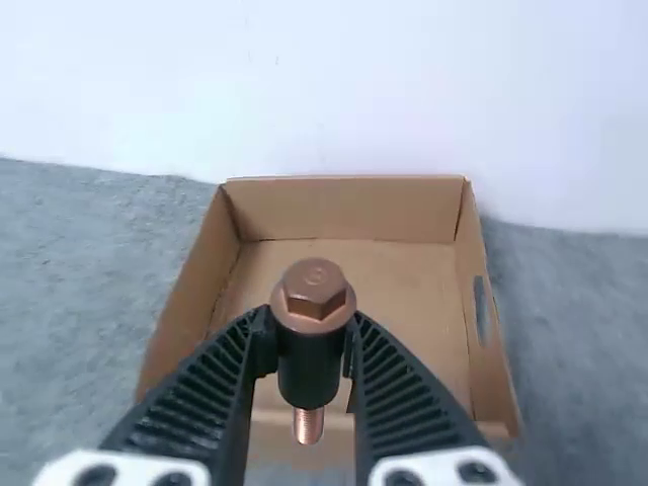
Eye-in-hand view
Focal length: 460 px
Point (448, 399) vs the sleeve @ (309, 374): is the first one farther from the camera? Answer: No
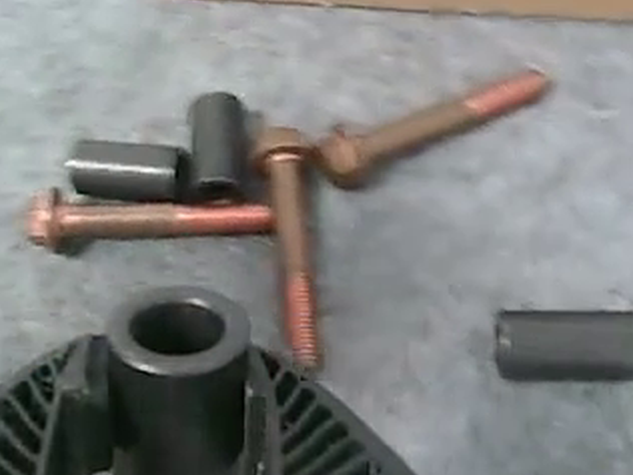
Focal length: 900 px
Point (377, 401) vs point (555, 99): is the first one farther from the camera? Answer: No
